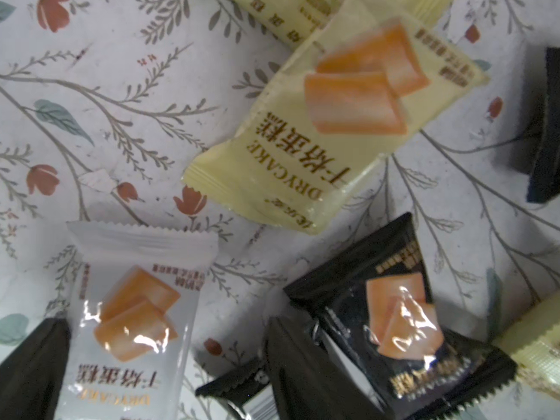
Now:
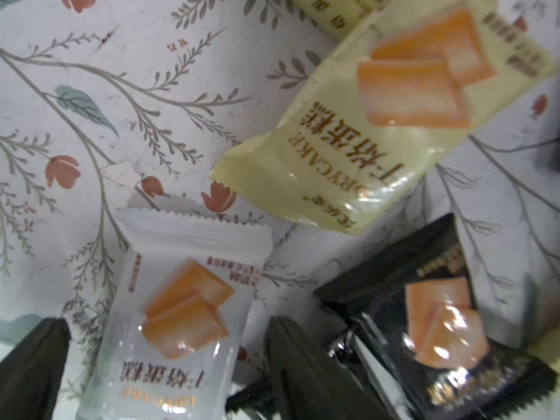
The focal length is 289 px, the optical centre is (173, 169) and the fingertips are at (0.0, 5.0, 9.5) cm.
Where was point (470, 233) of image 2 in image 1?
[433, 230]
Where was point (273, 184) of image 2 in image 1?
[237, 188]
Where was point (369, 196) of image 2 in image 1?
[321, 198]
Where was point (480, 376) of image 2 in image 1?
[438, 366]
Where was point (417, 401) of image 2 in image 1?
[382, 391]
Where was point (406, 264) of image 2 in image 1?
[366, 261]
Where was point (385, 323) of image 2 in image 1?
[348, 318]
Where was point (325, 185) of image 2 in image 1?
[282, 189]
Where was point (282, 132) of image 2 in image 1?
[240, 140]
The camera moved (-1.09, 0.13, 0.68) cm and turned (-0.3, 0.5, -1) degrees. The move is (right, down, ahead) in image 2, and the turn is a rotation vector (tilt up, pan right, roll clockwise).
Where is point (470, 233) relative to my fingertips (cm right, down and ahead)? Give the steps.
Same point in image 1: (433, 230)
Lens distortion: small
With the camera's turn undone = (433, 230) rotated by (0.3, -0.5, 1) degrees = (427, 232)
Disparity in x = 427 - 470 = -43 px
Pixels from centre = 427 - 173 = 254 px
Depth = (focal length · move right - pixels from centre · move ahead) / disparity = (289 · (-1.09) - 254 · 0.68) / (-43) = (-315.01 - 172.72) / (-43) = -487.73 / (-43) = 11.3 cm
Right of the camera ≈ 11.7 cm
Down from the camera ≈ 2.3 cm
Offset = (right, down, depth) - fingertips = (11.7, 2.3, 11.3) - (0.0, 5.0, 9.5) = (11.7, -2.7, 1.8) cm
Would closing now pinch that exact spot? no
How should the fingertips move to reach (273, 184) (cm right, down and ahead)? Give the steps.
Same point in image 1: (237, 188)
Lens distortion: small
With the camera's turn undone = (237, 188) rotated by (0.3, -0.5, 1) degrees = (234, 188)
Disparity in x = 234 - 273 = -39 px
Pixels from centre = 234 - 173 = 61 px
Depth = (focal length · move right - pixels from centre · move ahead) / disparity = (289 · (-1.09) - 61 · 0.68) / (-39) = (-315.01 - 41.48) / (-39) = -356.49 / (-39) = 9.1 cm
Right of the camera = (x - centre x) · depth / focal length = (273 - 173) · 9.1 / 289 = 3.1 cm
Down from the camera = (y - centre y) · depth / focal length = (184 - 169) · 9.1 / 289 = 0.5 cm
Offset = (right, down, depth) - fingertips = (3.1, 0.5, 9.1) - (0.0, 5.0, 9.5) = (3.1, -4.5, -0.4) cm
Would closing now pinch that exact spot? no
